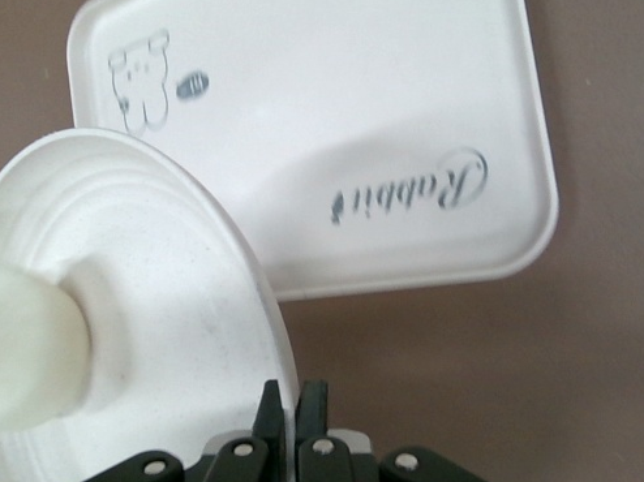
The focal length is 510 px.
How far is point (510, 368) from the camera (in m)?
0.24
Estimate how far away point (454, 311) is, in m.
0.25
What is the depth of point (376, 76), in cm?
26.7
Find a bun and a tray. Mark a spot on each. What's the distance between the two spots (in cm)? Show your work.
Bun: at (12, 352), depth ≈ 21.6 cm
Tray: at (338, 80), depth ≈ 27.8 cm
Offset across the image ≈ 19.6 cm
Depth offset = 27.8 - 21.6 = 6.2 cm
Total distance = √(offset across the image² + depth offset²) = √(19.6² + 6.2²) = 20.6 cm
